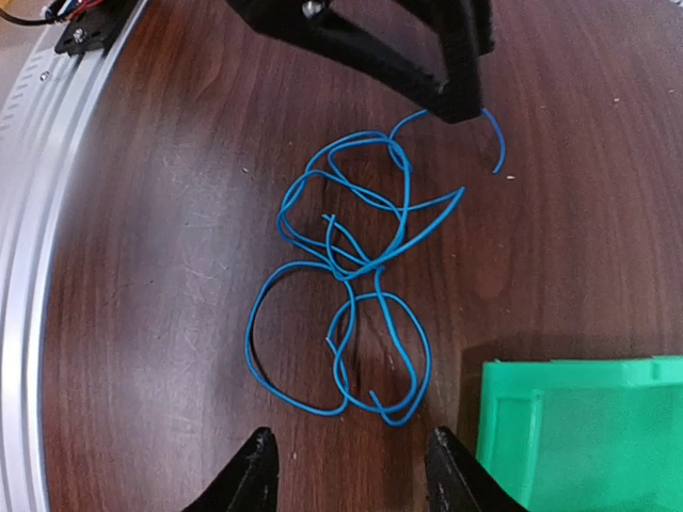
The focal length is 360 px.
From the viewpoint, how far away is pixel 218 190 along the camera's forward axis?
7.62 inches

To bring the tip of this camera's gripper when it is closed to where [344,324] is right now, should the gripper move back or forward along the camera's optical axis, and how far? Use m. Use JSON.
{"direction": "forward", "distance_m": 0.086}

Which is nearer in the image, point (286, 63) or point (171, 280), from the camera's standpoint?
point (171, 280)

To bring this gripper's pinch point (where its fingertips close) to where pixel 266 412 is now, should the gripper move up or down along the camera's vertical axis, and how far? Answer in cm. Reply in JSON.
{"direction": "down", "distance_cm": 2.5}

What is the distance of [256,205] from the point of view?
0.19m

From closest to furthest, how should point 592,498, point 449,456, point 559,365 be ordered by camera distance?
point 449,456 < point 559,365 < point 592,498

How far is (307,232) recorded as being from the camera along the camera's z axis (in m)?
0.19

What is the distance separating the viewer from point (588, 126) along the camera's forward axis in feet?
0.71

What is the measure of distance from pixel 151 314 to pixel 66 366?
0.236 feet

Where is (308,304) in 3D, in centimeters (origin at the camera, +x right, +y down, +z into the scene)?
(-1.9, 2.6, 18.0)

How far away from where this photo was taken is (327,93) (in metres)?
0.21

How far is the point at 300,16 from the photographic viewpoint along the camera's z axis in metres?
0.09

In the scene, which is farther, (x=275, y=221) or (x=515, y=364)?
(x=275, y=221)

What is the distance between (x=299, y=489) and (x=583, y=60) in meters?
0.37

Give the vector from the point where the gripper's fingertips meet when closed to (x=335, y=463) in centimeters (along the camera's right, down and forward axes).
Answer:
(-0.7, 5.1, 6.9)

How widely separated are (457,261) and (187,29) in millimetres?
259

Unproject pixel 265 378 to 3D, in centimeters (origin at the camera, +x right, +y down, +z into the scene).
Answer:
(-4.1, 6.2, 17.0)

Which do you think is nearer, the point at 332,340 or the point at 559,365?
the point at 559,365

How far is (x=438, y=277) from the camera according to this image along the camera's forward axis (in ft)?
0.61

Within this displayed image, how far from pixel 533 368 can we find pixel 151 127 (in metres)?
0.25

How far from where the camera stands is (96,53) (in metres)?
0.22

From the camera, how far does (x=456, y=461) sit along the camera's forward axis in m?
0.07

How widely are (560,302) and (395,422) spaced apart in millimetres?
116

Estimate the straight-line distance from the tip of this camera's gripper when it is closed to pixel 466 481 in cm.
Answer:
3.8

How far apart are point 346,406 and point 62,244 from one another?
7.85 inches

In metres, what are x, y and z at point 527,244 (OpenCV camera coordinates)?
(0.104, -0.005, 0.191)

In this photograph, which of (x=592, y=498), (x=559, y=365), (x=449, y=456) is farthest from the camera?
(x=592, y=498)
